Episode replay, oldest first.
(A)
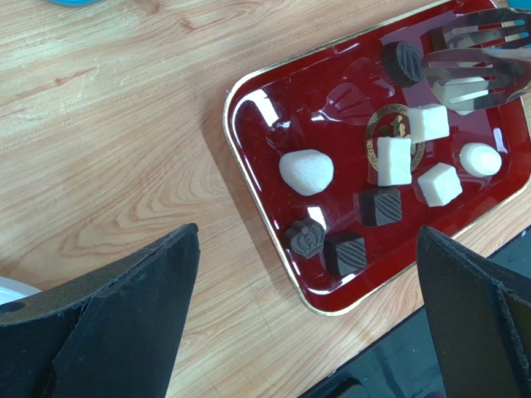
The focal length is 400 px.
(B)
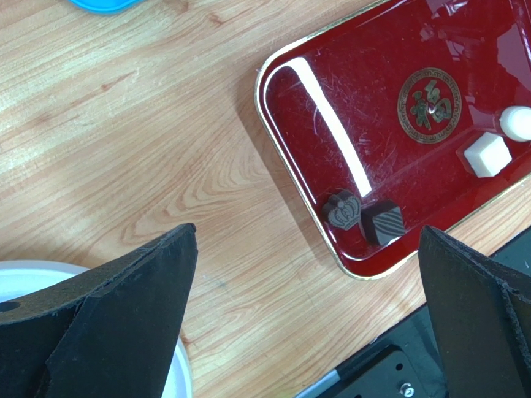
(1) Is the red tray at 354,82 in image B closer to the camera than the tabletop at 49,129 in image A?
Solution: nope
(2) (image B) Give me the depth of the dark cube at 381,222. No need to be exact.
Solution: 11 in
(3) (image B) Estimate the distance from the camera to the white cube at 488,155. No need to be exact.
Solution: 12 in
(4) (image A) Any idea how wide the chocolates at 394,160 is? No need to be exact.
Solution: 1 in
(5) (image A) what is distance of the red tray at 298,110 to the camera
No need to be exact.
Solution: 10 in
